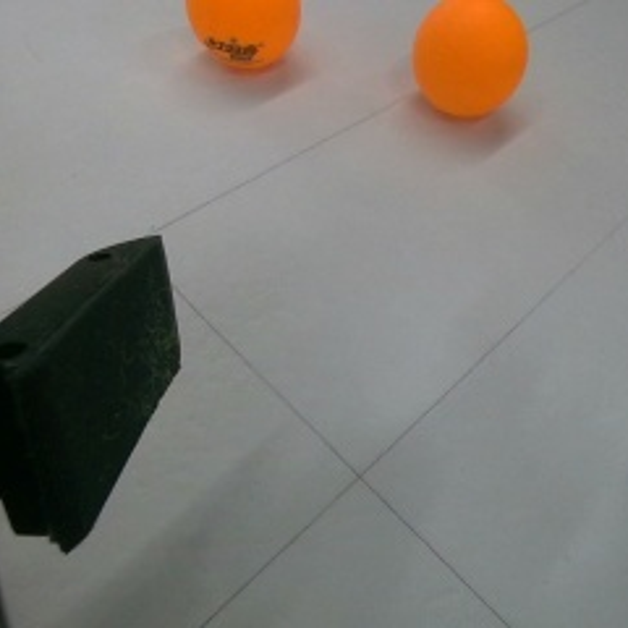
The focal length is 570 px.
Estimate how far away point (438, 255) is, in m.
0.169
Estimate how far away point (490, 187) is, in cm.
19.1
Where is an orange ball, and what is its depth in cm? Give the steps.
Location: (472, 37)
Endpoints: (414, 58), (527, 58)
Apparent size = 527 - 414 = 113 px
True size ≈ 3.8 cm
Distance from the camera = focal length * true size / apparent size = 570 * 3.8 / 113 = 19.2 cm
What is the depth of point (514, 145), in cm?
20.6
